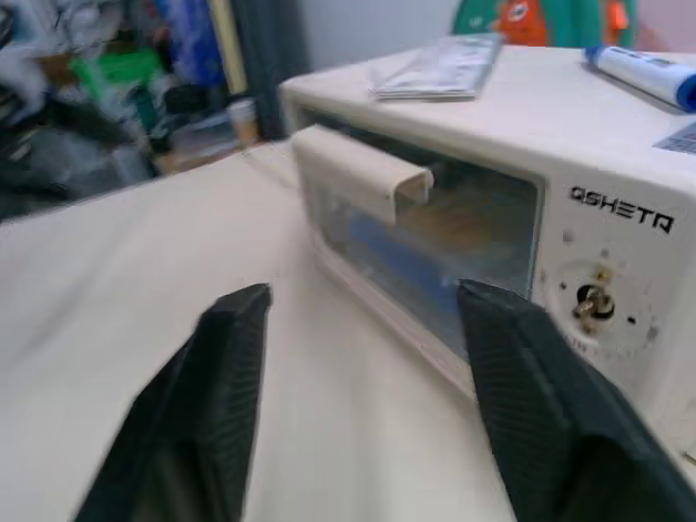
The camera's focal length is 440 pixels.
what depth is the handle @ column 357, row 171 at
Report lengths in centimetres. 24.0 cm
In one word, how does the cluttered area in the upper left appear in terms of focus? Blurry
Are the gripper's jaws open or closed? They are open
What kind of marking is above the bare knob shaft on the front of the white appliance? There is a brand name printed in dark capital letters.
